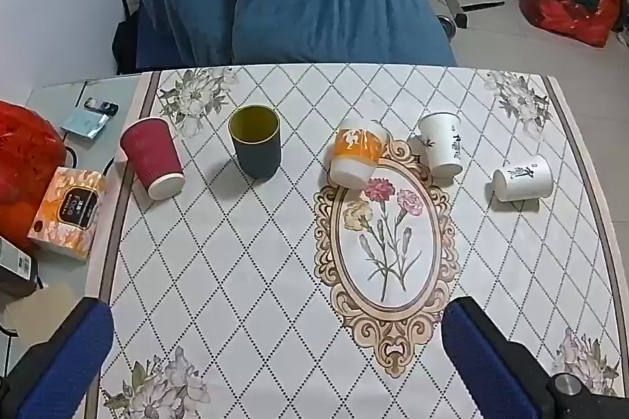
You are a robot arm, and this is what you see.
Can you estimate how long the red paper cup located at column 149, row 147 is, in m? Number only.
0.129
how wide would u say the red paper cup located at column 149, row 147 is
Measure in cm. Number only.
7.0
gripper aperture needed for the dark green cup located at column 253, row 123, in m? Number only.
0.063
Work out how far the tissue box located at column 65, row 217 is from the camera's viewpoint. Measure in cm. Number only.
54.7
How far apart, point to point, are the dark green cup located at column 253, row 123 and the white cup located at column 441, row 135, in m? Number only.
0.285
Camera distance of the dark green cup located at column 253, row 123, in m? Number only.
0.577
